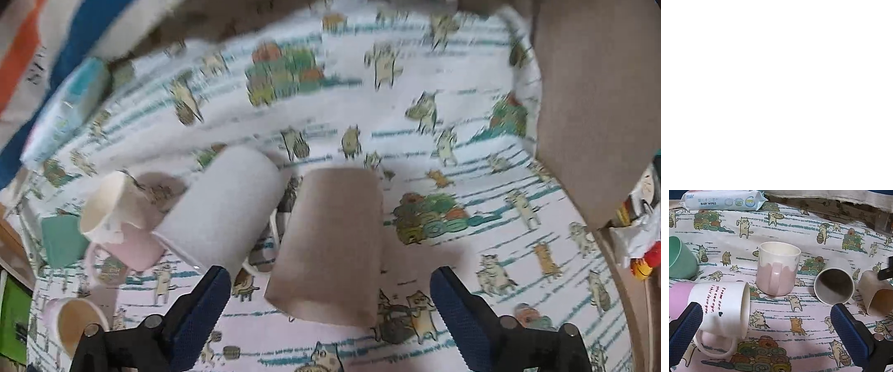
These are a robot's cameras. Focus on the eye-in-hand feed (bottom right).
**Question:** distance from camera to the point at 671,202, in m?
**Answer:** 0.295 m

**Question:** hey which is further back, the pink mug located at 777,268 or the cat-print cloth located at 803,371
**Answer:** the pink mug

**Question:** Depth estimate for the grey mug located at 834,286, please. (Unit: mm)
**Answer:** 361 mm

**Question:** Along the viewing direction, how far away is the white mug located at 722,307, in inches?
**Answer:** 6.3 in

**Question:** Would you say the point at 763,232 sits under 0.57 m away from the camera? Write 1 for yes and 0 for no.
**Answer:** 1

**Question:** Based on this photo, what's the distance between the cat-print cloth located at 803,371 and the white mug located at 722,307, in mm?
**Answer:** 130 mm

